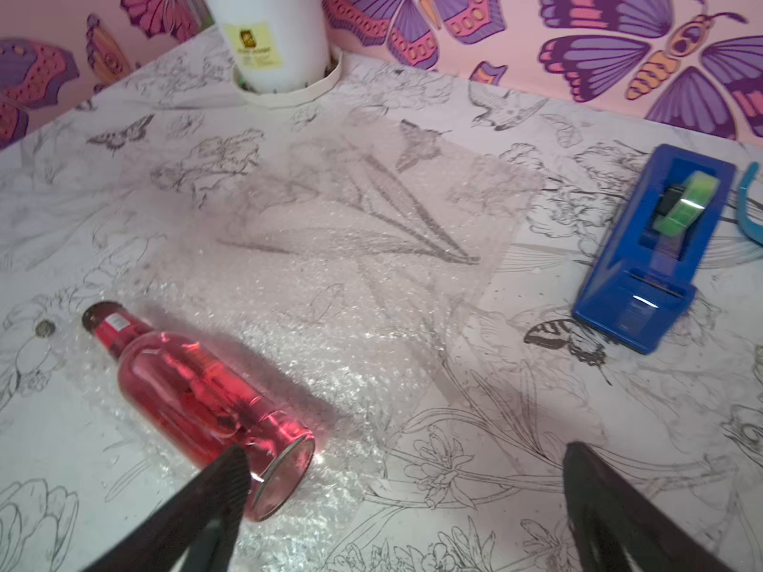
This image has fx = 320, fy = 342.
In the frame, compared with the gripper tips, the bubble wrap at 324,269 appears higher.
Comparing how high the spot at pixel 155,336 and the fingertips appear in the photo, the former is higher.
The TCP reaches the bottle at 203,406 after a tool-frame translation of 129 mm left, 69 mm down and 85 mm forward.
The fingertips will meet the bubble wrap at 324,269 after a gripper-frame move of 80 mm left, 40 mm down and 218 mm forward.
